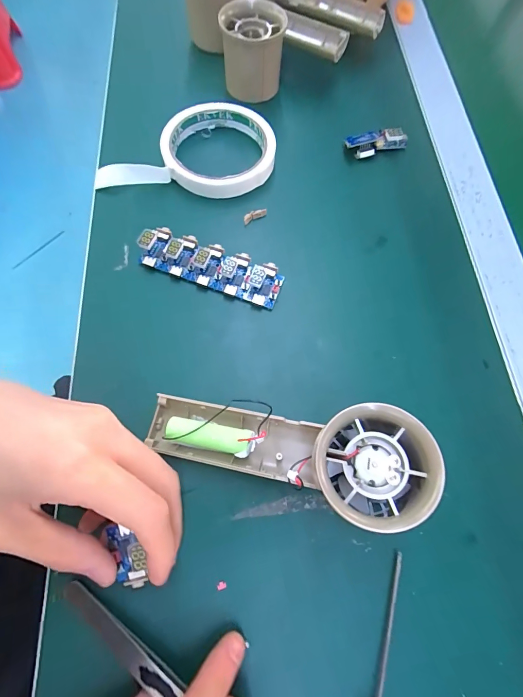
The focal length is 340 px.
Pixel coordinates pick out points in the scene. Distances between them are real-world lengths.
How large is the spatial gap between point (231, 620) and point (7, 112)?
1671 millimetres

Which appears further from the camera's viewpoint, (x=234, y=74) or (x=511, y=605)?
(x=234, y=74)

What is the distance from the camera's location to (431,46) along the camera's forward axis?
0.385 meters

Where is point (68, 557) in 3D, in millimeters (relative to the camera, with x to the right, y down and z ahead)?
(-90, 98, 161)

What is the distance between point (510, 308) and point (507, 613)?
19.8cm

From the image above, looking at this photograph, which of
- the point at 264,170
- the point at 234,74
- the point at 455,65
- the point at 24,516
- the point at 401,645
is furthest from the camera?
the point at 455,65

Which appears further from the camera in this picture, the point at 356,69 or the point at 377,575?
the point at 356,69

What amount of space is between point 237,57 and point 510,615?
45.5 centimetres

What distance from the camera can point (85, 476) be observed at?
14.1 centimetres

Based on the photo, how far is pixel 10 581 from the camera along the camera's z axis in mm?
289

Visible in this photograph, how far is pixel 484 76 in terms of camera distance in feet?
4.433

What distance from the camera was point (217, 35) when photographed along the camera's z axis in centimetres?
32.6

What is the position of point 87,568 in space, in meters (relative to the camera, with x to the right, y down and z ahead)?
(-0.084, 0.105, 0.165)

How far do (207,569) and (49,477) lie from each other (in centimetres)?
10.8

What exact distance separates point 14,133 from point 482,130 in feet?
6.394

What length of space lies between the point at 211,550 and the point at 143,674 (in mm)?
60

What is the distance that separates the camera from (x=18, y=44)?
120.2 centimetres

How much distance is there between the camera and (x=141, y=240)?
0.255m

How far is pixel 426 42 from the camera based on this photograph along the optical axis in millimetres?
384

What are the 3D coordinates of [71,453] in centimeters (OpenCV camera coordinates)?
(-7.9, 4.4, 14.3)

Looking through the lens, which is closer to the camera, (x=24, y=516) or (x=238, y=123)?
(x=24, y=516)

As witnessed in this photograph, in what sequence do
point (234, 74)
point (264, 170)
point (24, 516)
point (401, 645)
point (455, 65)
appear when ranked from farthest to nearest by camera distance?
point (455, 65)
point (234, 74)
point (264, 170)
point (401, 645)
point (24, 516)

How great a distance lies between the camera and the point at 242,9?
0.294 metres
